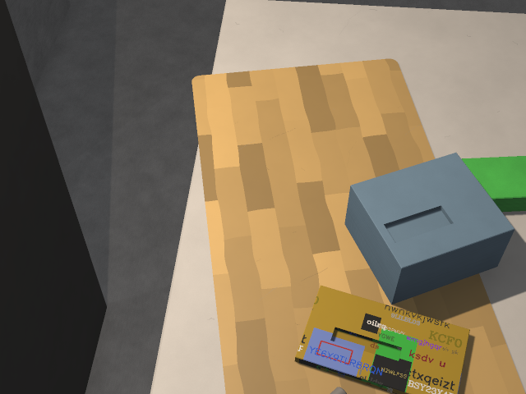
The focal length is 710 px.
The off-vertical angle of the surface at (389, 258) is 1 deg.
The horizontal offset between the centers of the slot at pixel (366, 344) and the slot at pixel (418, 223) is 10 centimeters.
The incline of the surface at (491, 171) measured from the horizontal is 0 deg.
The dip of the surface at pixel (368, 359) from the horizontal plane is 0 deg.
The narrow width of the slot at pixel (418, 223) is 2 centimeters.
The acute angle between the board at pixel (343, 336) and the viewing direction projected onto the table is 71 deg.
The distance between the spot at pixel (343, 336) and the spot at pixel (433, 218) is 12 centimeters.
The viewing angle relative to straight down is 39 deg.
